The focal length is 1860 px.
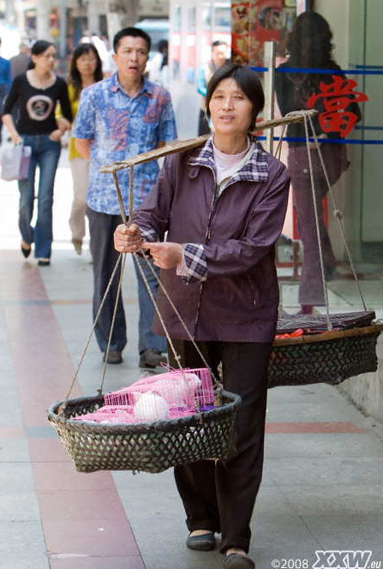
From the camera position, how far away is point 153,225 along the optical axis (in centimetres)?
647

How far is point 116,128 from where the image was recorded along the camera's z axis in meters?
10.8

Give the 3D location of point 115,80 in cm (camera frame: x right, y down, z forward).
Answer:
(-45, -120, 1087)

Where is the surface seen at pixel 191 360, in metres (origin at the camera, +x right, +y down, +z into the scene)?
(0.00, 0.27, 6.64)

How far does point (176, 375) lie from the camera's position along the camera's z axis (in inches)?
253

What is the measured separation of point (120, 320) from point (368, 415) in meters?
2.30

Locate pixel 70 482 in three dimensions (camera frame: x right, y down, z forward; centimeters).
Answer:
(-53, 86, 808)

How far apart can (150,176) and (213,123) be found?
4406 millimetres

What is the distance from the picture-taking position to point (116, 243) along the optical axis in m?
6.05

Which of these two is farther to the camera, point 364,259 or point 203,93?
point 203,93

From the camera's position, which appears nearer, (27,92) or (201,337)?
(201,337)

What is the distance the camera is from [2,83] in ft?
132

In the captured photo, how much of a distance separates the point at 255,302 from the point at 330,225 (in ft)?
19.9

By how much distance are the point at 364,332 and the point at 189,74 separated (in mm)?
27789

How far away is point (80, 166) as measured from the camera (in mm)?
16992

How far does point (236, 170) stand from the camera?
6.40m

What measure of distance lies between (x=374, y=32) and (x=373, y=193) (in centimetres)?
109

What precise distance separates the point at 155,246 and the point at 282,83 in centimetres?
587

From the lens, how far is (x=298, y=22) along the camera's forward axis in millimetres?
12047

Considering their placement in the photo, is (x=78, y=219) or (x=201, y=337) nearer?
(x=201, y=337)

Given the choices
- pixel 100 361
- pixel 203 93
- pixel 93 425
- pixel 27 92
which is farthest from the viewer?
pixel 203 93

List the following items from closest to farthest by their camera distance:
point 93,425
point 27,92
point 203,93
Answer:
point 93,425 < point 27,92 < point 203,93

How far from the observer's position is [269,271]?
6.48m
